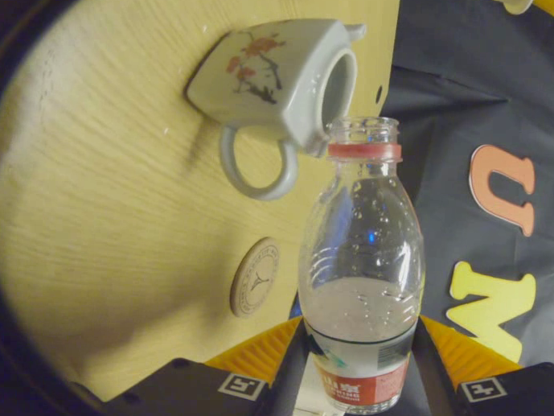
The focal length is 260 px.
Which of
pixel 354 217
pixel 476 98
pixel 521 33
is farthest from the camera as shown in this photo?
pixel 476 98

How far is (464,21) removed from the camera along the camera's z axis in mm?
512

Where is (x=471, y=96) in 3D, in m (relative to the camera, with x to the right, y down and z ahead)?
(0.798, -0.575, 0.791)

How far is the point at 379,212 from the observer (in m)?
0.096

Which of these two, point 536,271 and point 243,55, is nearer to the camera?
point 243,55

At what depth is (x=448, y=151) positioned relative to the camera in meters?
0.698

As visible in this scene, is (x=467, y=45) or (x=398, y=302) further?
(x=467, y=45)

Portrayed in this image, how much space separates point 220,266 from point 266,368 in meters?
0.109

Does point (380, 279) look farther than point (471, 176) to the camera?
No

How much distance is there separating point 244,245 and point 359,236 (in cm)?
13.7

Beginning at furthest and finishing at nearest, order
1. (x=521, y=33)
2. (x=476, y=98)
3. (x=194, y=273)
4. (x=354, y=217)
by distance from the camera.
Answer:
(x=476, y=98)
(x=521, y=33)
(x=194, y=273)
(x=354, y=217)

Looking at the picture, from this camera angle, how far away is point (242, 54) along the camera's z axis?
0.282ft

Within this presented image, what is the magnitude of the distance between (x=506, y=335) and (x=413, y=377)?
315mm

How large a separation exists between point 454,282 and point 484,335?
0.205 metres

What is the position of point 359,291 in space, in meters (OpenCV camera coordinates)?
(0.031, 0.039, 0.095)

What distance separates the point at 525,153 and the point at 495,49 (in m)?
0.515

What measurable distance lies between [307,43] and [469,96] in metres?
1.179

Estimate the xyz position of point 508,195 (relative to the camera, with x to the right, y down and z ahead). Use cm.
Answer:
(75.6, -4.7, 60.4)

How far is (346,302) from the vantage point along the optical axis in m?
0.098

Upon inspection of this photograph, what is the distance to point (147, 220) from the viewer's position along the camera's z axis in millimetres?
114

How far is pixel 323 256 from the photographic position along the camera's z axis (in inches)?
4.08

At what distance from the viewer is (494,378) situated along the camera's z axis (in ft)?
0.145

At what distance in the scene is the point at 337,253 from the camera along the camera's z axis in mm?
100
